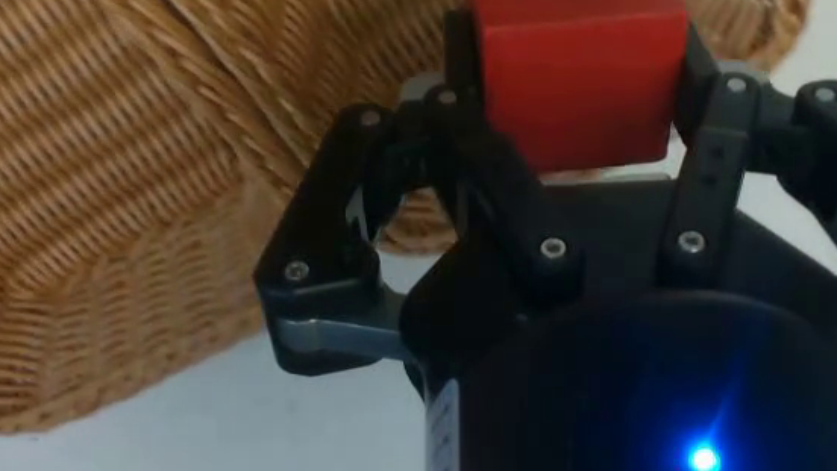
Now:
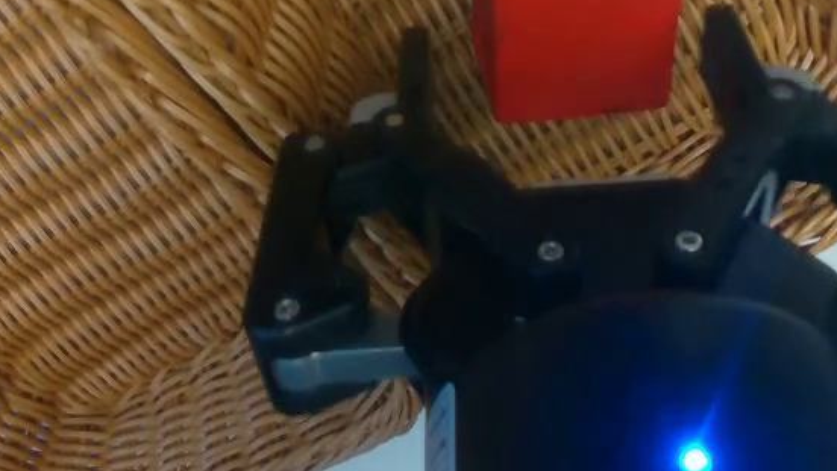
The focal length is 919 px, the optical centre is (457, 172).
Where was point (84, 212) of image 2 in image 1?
[31, 99]
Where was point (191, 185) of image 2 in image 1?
[129, 76]
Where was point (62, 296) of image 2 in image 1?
[12, 181]
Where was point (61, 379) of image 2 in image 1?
[8, 263]
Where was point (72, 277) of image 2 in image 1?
[20, 163]
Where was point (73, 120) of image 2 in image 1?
[22, 10]
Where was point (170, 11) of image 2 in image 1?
out of view
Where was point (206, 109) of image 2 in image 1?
out of view
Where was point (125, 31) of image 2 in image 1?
out of view
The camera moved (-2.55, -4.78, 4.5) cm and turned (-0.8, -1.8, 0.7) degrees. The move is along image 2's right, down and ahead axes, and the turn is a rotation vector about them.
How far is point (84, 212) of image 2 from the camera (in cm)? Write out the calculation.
Same point in image 1: (31, 99)
Lens distortion: small
Corrected for the turn = (31, 99) rotated by (0.8, 1.8, -0.7) degrees = (64, 92)
Disparity in y = 92 − 212 = -120 px
Pixels from centre = 92 − 172 = -80 px
Depth = (focal length × move down − pixels from centre × move ahead) ÷ disparity = (919 × (-4.78) − (-80) × 4.5) ÷ (-120) = (-4392.82 − (-360)) ÷ (-120) = -4032.82 ÷ (-120) = 33.6 cm
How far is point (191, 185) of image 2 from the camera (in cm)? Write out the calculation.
Same point in image 1: (129, 76)
Lens distortion: small
Corrected for the turn = (129, 76) rotated by (0.8, 1.8, -0.7) degrees = (160, 68)
Disparity in y = 68 − 185 = -117 px
Pixels from centre = 68 − 172 = -104 px
Depth = (focal length × move down − pixels from centre × move ahead) ÷ disparity = (919 × (-4.78) − (-104) × 4.5) ÷ (-117) = (-4392.82 − (-468)) ÷ (-117) = -3924.82 ÷ (-117) = 33.5 cm
